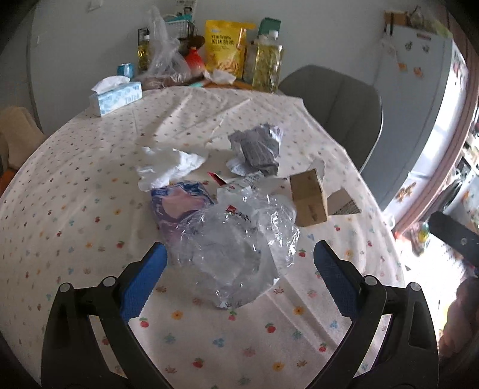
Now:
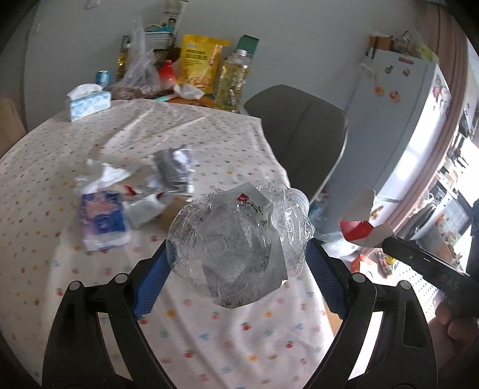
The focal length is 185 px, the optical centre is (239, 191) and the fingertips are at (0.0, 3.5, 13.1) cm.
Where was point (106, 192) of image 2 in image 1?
[183, 184]
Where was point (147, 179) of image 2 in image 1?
[228, 165]
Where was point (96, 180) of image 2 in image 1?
[169, 169]
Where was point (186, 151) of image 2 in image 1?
[279, 130]
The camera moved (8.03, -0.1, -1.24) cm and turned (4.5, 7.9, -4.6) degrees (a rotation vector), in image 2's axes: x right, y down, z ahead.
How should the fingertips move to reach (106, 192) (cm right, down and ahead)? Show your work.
Same point in image 1: (183, 184)
Lens distortion: too large to triangulate
Depth by eye ≈ 17.6 cm
Right of the camera ≈ -15.6 cm
Down from the camera ≈ 0.2 cm
Offset = (right, down, depth) - fingertips = (-15.6, 0.2, 17.6) - (0.0, 3.5, 13.1) = (-15.6, -3.3, 4.5) cm
Between the fingers? no
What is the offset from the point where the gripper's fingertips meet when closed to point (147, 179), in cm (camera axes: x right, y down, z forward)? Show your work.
Same point in image 1: (228, 165)
Lens distortion: too large to triangulate
Depth by eye ≈ 21.5 cm
Right of the camera ≈ -11.8 cm
Down from the camera ≈ -1.5 cm
Offset = (right, down, depth) - fingertips = (-11.8, -1.5, 21.5) - (0.0, 3.5, 13.1) = (-11.8, -5.0, 8.4) cm
Between the fingers? no
